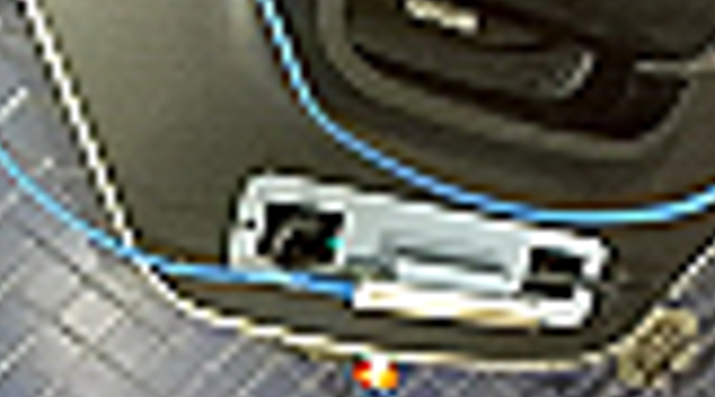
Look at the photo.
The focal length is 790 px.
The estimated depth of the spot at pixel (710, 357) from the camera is 105.6 cm.
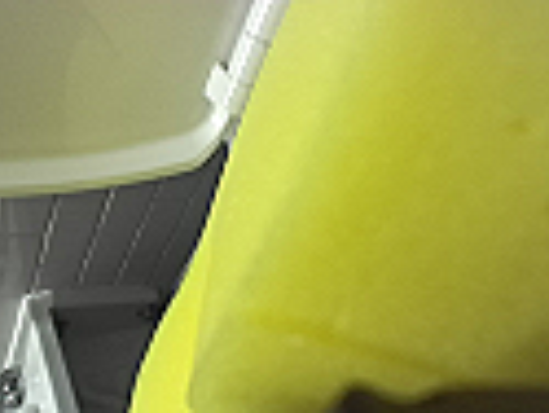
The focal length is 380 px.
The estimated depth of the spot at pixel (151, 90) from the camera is 19.2 cm.
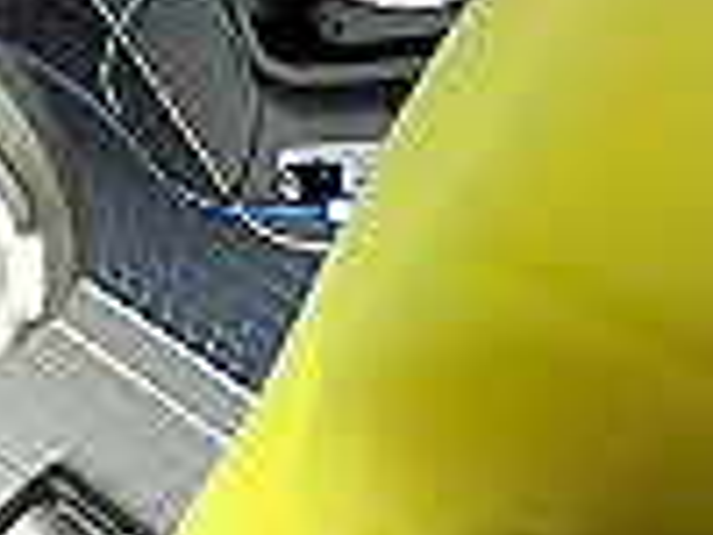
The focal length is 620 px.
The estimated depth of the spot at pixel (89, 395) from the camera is 100.5 cm.
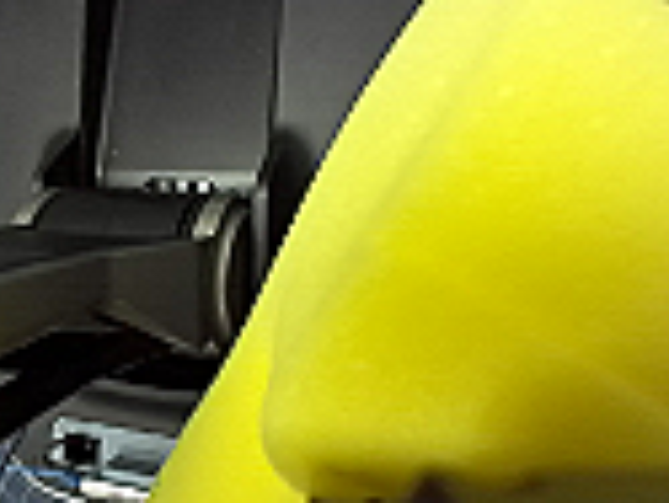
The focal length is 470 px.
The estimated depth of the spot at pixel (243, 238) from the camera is 34.0 cm.
